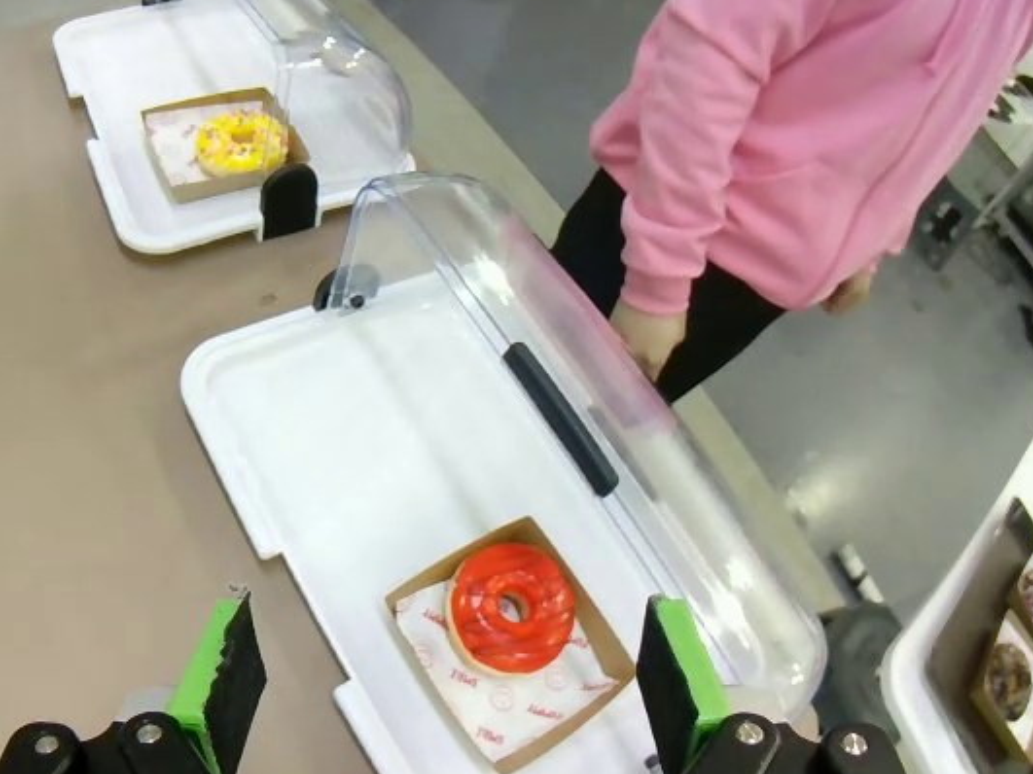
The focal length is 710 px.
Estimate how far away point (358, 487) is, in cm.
51.9
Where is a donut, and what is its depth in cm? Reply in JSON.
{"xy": [508, 598], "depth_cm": 47.6}
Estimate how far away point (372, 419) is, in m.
0.549
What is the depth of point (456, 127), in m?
2.256
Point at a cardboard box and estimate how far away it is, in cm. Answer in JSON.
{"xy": [617, 662], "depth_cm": 47.5}
